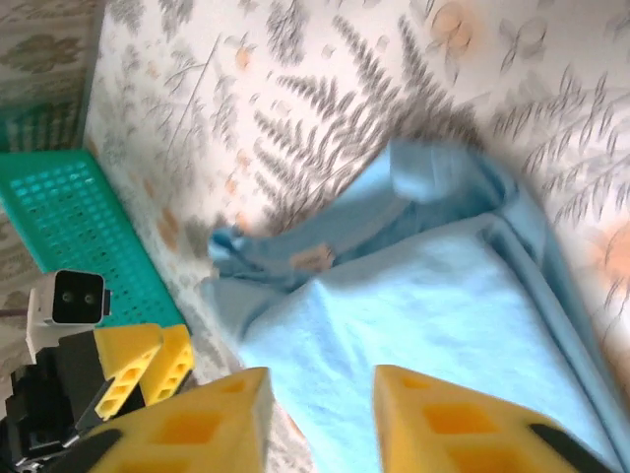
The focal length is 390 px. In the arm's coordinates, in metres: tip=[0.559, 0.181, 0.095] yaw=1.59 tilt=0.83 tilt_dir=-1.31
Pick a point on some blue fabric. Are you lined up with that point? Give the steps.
Blue fabric: pixel (447, 285)
Spot straight below the gripper: (442, 278)
Offset right in the image: about 0.002 m
Offset up in the image: about -0.003 m
Image right, in the arm's axes = (cos(yaw), sin(yaw)) = (cos(1.59), sin(1.59)) = (-0.019, 1.000)
Image up, in the arm's axes = (-sin(yaw), cos(yaw)) = (-1.000, -0.019)
Move = offset right * image right + offset up * image up = 0.002 * (-0.019, 1.000) + (-0.003) * (-1.000, -0.019) = (0.003, 0.002) m
New position = tip + move = (0.559, 0.181) + (0.003, 0.002) = (0.562, 0.183) m
Distance to move = sqrt(0.003^2 + 0.002^2) = 0.004 m
Lined up (within 0.02 m)? 0.004 < 0.02, so yes
